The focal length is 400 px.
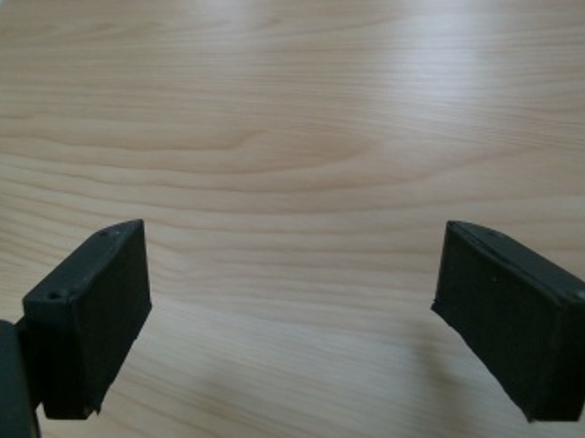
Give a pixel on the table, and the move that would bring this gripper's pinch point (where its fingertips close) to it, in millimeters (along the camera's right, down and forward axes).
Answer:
(313, 137), offset (9, -41, 59)

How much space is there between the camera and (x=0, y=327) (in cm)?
6.0

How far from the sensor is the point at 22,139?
19.8 centimetres

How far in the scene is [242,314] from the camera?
5.04 inches

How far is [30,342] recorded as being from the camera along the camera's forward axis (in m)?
0.06

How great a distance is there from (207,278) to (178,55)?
0.490ft

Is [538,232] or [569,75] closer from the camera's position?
[538,232]

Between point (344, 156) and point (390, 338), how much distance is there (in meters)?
0.08

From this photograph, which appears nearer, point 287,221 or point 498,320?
point 498,320

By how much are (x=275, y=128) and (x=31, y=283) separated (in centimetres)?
11.7

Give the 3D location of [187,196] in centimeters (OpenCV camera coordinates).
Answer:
(-4.3, -0.9, 16.1)

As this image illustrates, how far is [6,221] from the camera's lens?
164 millimetres

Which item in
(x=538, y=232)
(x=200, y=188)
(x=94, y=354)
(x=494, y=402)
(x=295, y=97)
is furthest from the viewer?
(x=295, y=97)

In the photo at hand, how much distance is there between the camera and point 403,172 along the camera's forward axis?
0.508 ft

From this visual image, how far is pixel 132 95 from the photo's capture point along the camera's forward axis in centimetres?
20.7

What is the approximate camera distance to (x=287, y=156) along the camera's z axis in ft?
0.55

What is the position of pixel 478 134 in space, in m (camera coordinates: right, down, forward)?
(0.072, -0.033, 0.162)

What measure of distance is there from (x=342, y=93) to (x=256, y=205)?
7.2 cm
